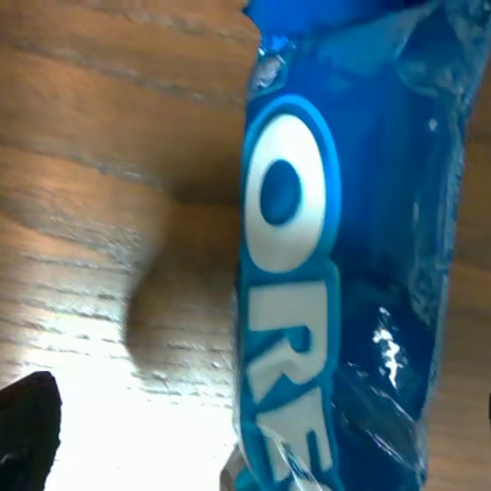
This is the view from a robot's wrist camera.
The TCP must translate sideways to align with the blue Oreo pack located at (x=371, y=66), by 17 mm right.
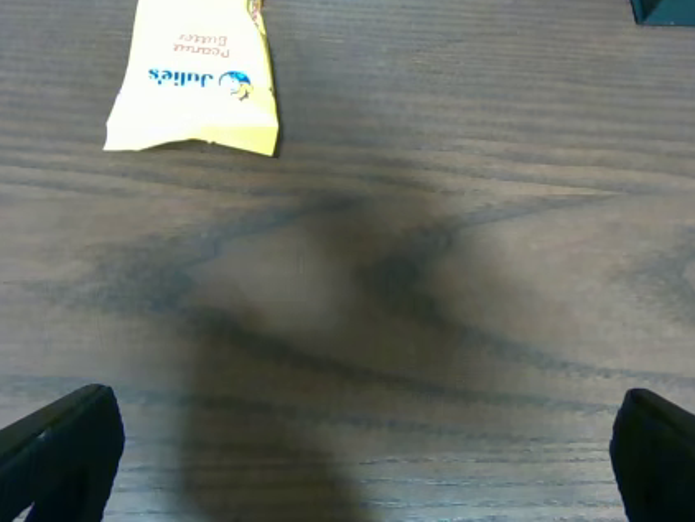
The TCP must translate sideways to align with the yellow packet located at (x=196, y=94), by 64 mm left.
